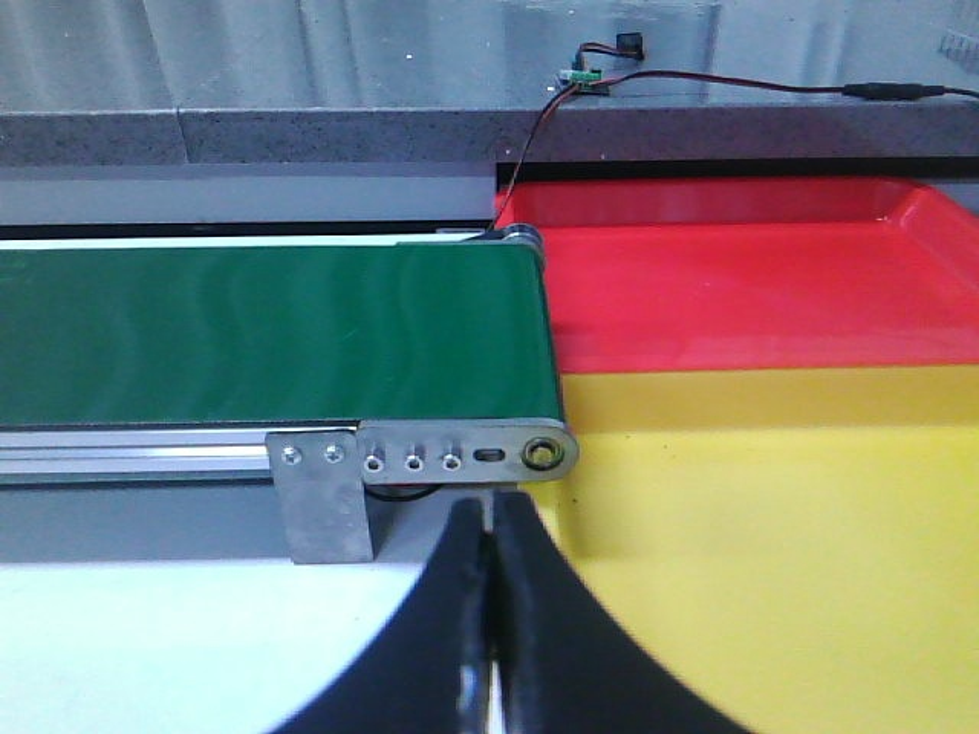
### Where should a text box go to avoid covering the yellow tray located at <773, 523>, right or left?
left

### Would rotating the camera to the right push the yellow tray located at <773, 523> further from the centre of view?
no

